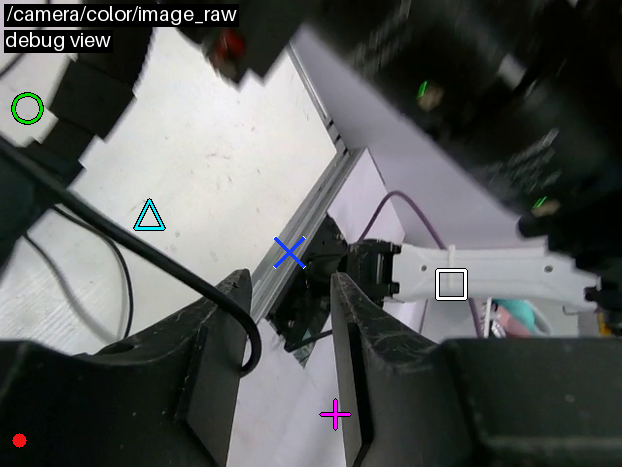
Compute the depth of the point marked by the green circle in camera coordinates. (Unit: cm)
29.8

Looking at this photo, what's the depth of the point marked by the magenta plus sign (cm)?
59.9

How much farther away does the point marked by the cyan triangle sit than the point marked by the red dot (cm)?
33.6

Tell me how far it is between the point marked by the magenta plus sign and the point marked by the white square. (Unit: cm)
30.9

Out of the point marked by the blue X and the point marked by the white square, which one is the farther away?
point marked by the blue X

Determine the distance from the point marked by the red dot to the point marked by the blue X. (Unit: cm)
50.3

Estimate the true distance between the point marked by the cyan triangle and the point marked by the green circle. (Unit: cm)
12.8

